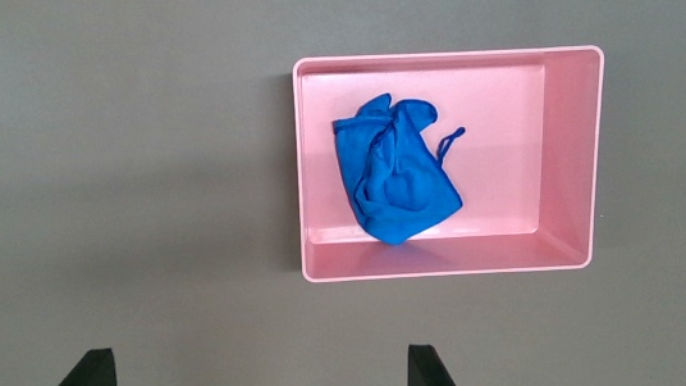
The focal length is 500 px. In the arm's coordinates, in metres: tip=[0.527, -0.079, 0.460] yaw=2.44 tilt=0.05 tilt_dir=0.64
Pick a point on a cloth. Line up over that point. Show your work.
Cloth: at (394, 173)
Spot straight below the gripper: (286, 163)
Error right in the image ≈ 0.129 m
Error up in the image ≈ -0.010 m
Image right, in the arm's axes = (cos(yaw), sin(yaw)) = (cos(2.44), sin(2.44)) = (-0.764, 0.645)
Image up, in the arm's axes = (-sin(yaw), cos(yaw)) = (-0.645, -0.764)
Move = error right · image right + error up · image up = 0.129 · (-0.764, 0.645) + (-0.010) · (-0.645, -0.764) = (-0.092, 0.091) m
Target = tip + move = (0.527, -0.079) + (-0.092, 0.091) = (0.435, 0.012) m
Distance to move = √((-0.092)² + 0.091²) = 0.129 m
Lined up to begin with (within 0.02 m)? 0.129 ≥ 0.02, so no
